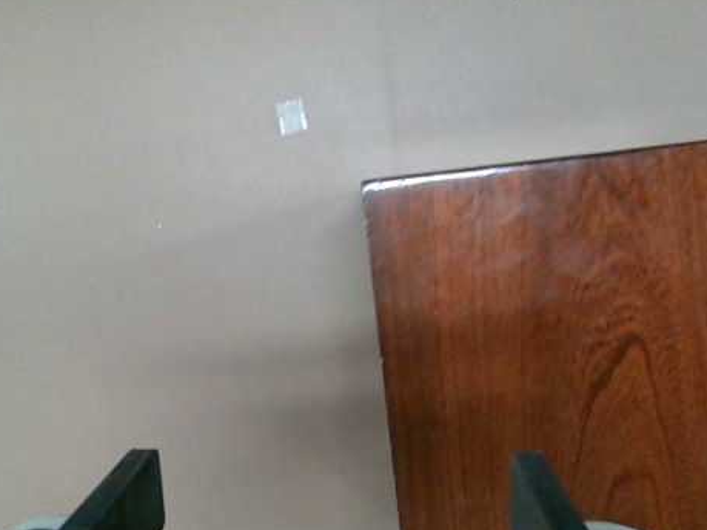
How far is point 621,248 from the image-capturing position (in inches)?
14.45

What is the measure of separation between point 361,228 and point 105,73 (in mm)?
284

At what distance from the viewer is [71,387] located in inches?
23.21

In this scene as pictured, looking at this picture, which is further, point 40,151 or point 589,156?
point 40,151

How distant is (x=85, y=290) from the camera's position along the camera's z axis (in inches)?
22.84

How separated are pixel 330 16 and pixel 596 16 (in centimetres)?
24.2

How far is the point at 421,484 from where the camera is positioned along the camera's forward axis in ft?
1.251

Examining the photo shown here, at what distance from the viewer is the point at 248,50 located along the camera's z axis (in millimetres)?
557

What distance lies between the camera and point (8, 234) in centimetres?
57.5

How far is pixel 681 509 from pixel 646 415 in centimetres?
6.8

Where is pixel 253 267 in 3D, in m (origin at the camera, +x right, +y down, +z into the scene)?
(-0.098, 0.002, 0.578)

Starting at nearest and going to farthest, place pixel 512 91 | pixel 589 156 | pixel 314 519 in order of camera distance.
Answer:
pixel 589 156
pixel 512 91
pixel 314 519

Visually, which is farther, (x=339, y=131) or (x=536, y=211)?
(x=339, y=131)

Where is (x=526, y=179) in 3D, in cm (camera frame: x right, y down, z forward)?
(10.3, -5.1, 36.3)

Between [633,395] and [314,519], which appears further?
[314,519]

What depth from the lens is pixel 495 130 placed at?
566 mm

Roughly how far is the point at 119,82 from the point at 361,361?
1.159ft

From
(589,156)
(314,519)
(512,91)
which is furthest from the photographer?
(314,519)

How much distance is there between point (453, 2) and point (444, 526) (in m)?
0.444

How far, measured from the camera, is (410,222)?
365 mm

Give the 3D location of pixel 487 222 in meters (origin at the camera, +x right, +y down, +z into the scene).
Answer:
(0.080, -0.025, 0.365)

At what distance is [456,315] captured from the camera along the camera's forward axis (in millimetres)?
370

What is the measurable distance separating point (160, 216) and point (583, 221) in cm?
38.6
